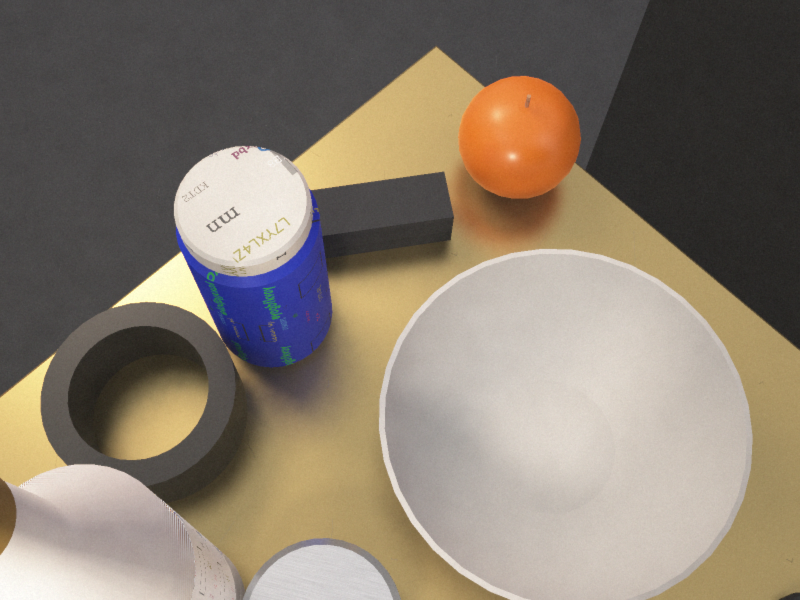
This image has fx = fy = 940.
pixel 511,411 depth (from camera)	0.56 m.
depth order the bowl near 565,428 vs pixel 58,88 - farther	Pixel 58,88.
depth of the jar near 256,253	0.44 m.
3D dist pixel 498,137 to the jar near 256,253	0.19 m.
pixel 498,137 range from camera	0.56 m.
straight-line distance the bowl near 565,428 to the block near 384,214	0.17 m.
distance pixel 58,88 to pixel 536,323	1.30 m.
